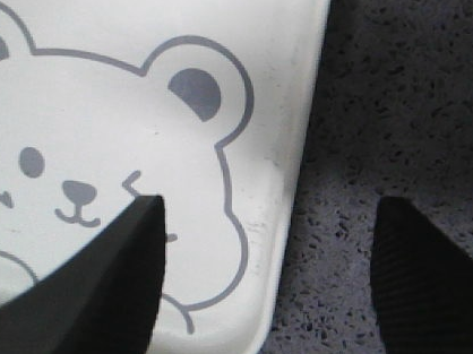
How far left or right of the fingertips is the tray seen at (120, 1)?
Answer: I'd say 4.5 cm to the left.
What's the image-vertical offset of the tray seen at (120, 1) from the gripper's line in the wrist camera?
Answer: It's 3.8 cm up.
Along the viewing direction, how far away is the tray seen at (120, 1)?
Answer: It's roughly 16.9 cm from the lens.
